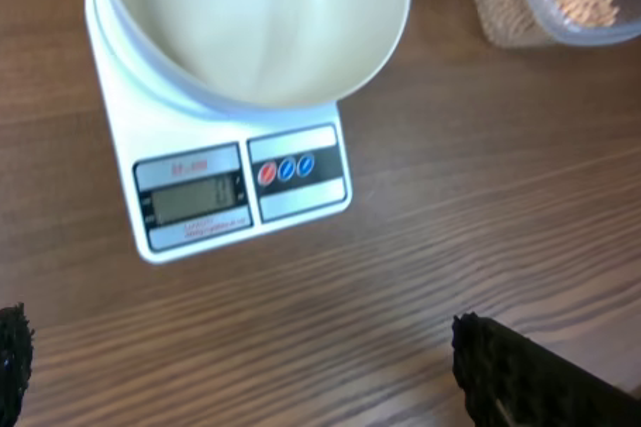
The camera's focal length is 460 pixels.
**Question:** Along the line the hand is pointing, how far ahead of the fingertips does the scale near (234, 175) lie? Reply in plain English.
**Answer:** Approximately 189 millimetres.

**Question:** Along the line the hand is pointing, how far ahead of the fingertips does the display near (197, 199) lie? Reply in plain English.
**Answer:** Approximately 174 millimetres.

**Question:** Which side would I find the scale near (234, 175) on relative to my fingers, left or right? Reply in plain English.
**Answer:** Easy: left.

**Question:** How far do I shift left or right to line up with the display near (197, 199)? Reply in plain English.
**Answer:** That's 34 millimetres left.

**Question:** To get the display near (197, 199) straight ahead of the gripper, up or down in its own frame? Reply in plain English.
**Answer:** Move down.

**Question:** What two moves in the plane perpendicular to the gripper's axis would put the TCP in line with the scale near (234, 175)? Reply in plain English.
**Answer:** You'd move 12 millimetres left and 56 millimetres down.

